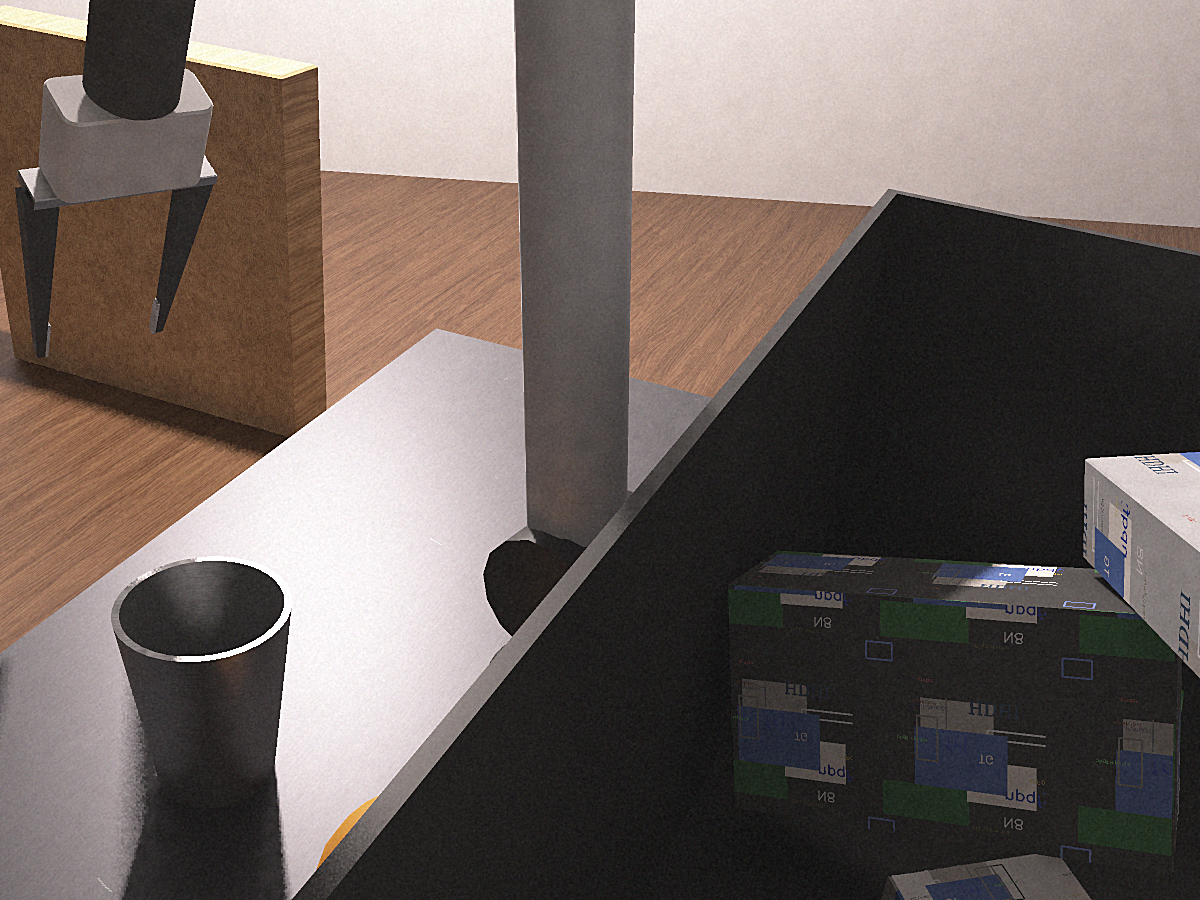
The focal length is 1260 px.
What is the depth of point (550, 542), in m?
0.510
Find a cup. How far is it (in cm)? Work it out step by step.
Position in the image: (210, 696)
Opposite edges: (186, 559), (256, 791)
Span in the image = sqrt((256 - 186)**2 + (791 - 559)**2) = 242 px
True span ~ 10.2 cm
Depth = focal length * true span / span in the image = 1260 * 10.2 / 242 = 53.1 cm
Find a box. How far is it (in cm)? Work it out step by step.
Position in the image: (956, 705)
Opposite edges: (730, 698), (1180, 724)
Span in the image = sqrt((1180 - 730)**2 + (724 - 698)**2) = 451 px
True span ~ 15.8 cm
Depth = focal length * true span / span in the image = 1260 * 15.8 / 451 = 44.1 cm
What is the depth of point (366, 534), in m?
0.714
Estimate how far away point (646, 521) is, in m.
0.356
